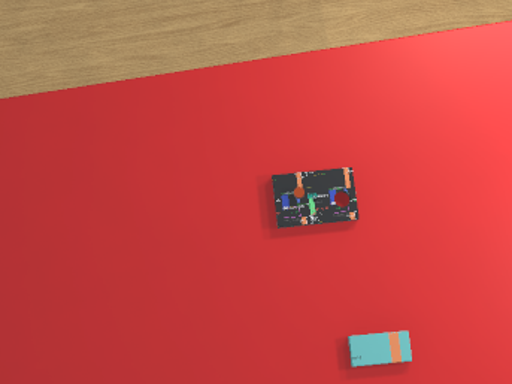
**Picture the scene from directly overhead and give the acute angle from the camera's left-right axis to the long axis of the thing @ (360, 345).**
5°

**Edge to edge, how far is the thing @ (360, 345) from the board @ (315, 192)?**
5.0 inches

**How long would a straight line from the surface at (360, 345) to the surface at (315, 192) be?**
6.9 inches

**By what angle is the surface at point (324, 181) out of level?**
0°

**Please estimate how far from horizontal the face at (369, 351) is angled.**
0°

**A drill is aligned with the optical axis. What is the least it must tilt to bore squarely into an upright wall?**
80°

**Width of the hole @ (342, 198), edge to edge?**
0.7 inches

